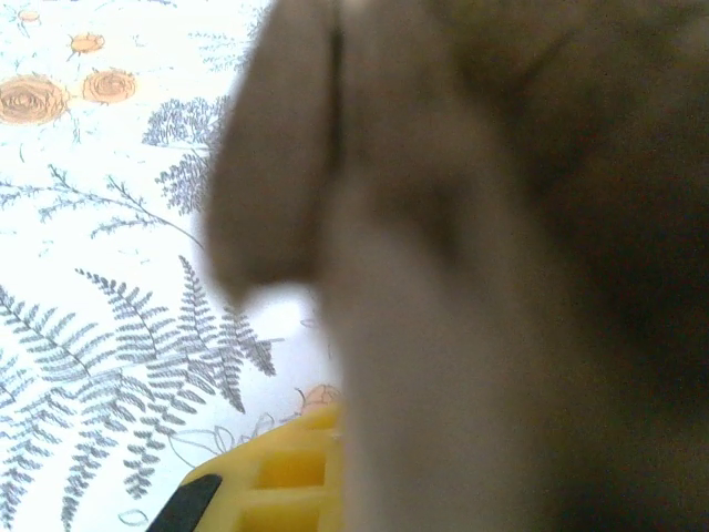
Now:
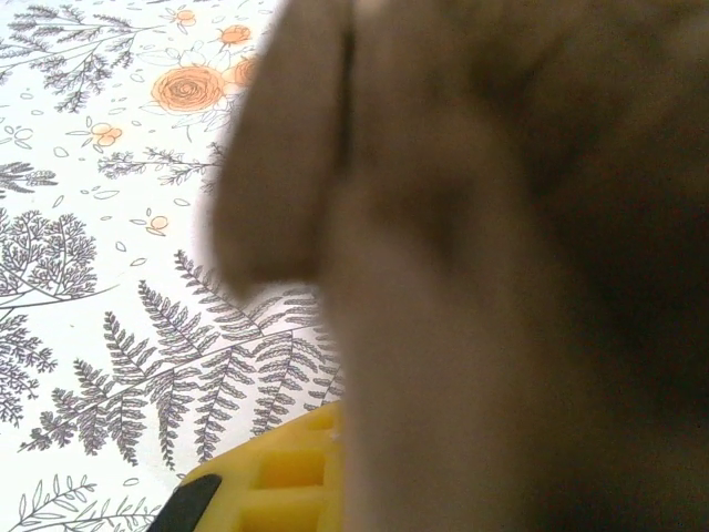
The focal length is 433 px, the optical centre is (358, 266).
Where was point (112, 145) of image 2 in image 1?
out of view
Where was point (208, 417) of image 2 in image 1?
[15, 467]
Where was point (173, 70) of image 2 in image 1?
[8, 78]
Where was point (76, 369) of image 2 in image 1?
out of view
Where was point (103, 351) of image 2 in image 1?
out of view
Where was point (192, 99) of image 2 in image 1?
[28, 113]
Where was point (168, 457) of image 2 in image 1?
out of view
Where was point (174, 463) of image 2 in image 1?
out of view
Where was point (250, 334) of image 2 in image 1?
[74, 373]
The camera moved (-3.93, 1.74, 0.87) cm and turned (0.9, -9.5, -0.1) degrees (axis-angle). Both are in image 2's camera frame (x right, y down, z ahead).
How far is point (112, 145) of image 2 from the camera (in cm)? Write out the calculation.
Same point in image 1: out of view, so can't triangulate
Depth ≈ 22.0 cm
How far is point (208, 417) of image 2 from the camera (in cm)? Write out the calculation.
Same point in image 1: (15, 467)
Lens distortion: small
Corrected for the turn = (15, 467) rotated by (-0.9, 9.5, 0.1) degrees = (117, 453)
Disparity in x = 117 - 208 = -91 px
Pixels from centre = 117 - 358 = -241 px
Depth = (focal length · move right - pixels from centre · move ahead) / disparity = (433 · (-3.93) - (-241) · 0.87) / (-91) = (-1701.69 - (-209.67)) / (-91) = -1492.02 / (-91) = 16.4 cm
